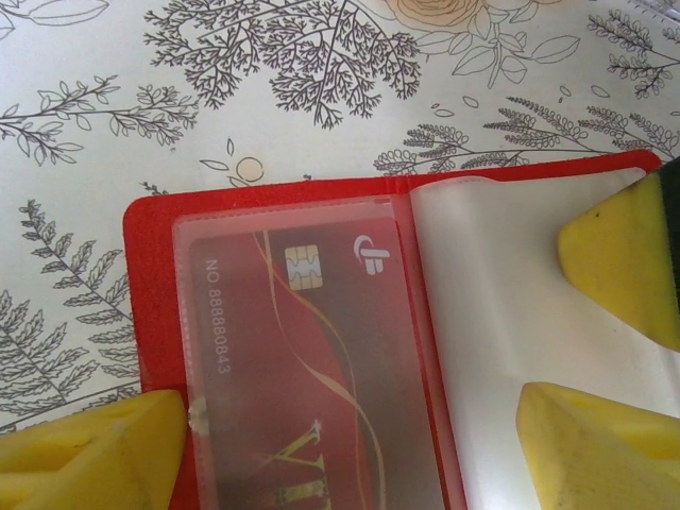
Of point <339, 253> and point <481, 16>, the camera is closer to point <339, 253>.
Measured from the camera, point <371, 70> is 0.13 meters away.
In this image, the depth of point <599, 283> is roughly 0.10 meters.
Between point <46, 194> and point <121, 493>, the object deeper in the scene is point <46, 194>.
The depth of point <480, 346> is 0.11 meters.
